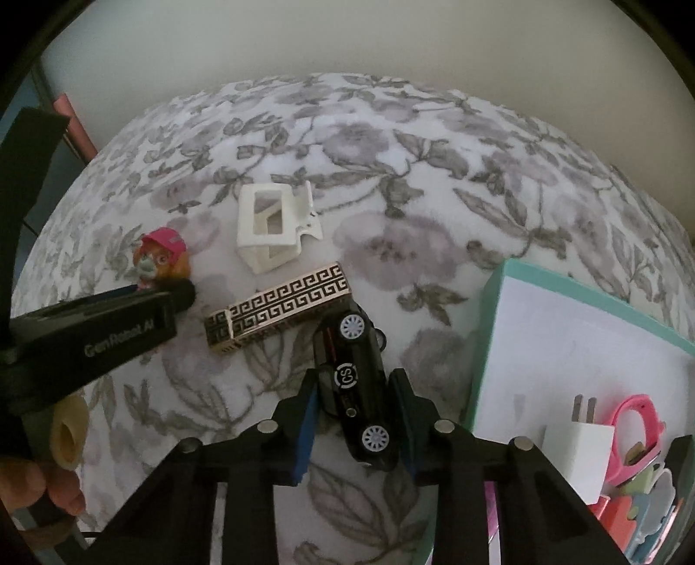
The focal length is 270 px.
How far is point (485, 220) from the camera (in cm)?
15.8
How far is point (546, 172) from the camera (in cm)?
17.9
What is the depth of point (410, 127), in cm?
20.6
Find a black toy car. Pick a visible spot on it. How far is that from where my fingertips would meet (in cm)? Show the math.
Where the fingertips would meet: pixel (354, 380), depth ≈ 12.9 cm
Black toy car: pixel (348, 346), depth ≈ 10.4 cm
Forward = object depth − fingertip depth = 10.4 − 12.9 = -2.5 cm
Right of the fingertips ≈ -0.3 cm
Down from the fingertips ≈ -2.1 cm
Total distance = √(forward² + right² + down²) = √((-2.5)² + (-0.3)² + (-2.1)²) = 3.3 cm
